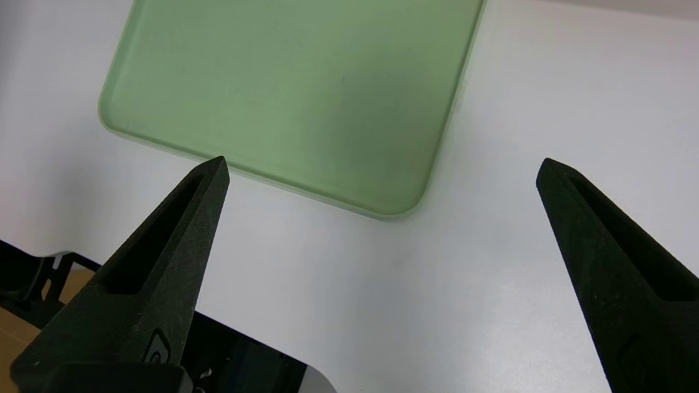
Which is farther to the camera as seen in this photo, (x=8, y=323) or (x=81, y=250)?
(x=8, y=323)

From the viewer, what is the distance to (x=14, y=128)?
498 millimetres

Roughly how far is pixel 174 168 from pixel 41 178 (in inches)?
7.42

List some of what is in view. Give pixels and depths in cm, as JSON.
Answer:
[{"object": "tray", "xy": [293, 75], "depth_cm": 40.0}, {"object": "counter", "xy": [505, 275], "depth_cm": 32.7}]

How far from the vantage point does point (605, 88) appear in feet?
1.066

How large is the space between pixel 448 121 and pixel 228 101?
223 mm

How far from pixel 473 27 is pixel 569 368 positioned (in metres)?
0.290

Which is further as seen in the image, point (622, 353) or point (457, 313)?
point (457, 313)

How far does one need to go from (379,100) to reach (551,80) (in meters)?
0.145

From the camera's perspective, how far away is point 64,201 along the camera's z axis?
46.2 centimetres

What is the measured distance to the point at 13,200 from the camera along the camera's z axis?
48.3 cm

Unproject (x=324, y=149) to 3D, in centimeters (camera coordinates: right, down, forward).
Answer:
(-2.4, -4.4, 38.1)

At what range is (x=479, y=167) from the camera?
34.3 centimetres

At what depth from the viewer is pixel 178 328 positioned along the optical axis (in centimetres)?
8.6

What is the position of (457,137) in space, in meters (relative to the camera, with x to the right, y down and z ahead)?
(0.094, -0.051, 0.351)

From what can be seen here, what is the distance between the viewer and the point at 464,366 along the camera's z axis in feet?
1.072

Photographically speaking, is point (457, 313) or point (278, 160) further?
point (278, 160)

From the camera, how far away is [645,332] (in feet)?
0.241
